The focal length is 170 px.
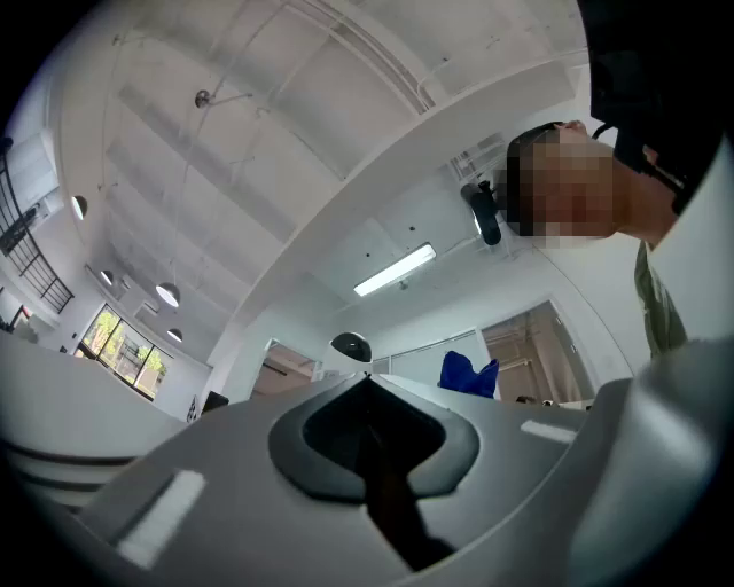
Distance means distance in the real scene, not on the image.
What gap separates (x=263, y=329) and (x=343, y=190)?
8.379ft

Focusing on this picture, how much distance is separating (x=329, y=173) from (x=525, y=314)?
301.9 centimetres

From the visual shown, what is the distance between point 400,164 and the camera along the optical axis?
2.264ft

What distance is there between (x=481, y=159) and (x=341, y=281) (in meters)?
2.918

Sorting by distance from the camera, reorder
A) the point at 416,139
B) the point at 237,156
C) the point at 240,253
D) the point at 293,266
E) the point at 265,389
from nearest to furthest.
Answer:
the point at 416,139 < the point at 293,266 < the point at 237,156 < the point at 240,253 < the point at 265,389

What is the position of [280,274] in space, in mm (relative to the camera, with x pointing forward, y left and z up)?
(1232, 661, 134)

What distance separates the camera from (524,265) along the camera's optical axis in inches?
74.62

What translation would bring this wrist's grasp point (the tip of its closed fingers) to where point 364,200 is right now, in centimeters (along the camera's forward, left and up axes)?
(71.4, 2.5, 52.5)

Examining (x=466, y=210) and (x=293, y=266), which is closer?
(x=293, y=266)

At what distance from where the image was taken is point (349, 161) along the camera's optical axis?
6.128 feet

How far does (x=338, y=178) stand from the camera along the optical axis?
199.1 centimetres

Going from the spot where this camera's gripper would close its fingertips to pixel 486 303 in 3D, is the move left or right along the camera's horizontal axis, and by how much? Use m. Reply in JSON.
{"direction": "right", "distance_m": 1.598}

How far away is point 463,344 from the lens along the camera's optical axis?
1.986 meters

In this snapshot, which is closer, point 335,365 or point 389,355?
point 335,365

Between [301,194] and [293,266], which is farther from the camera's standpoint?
[301,194]

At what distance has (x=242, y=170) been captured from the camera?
186.4 cm

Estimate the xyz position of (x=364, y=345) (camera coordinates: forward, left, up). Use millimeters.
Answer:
(246, 5, -78)

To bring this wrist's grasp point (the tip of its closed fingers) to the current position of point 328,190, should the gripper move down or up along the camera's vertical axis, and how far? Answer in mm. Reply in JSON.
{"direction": "up", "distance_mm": 1431}

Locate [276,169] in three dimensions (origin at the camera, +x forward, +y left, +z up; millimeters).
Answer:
(1902, 1226, 1674)

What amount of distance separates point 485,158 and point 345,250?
235.8cm

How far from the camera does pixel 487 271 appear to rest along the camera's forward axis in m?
2.283

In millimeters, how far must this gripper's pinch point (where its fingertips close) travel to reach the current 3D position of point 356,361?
123

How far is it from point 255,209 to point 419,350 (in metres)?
3.320

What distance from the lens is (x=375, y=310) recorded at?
3.449 meters

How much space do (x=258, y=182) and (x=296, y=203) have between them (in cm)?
65.8

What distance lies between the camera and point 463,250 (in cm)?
265.8

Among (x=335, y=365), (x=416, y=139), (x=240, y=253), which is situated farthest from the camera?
(x=240, y=253)
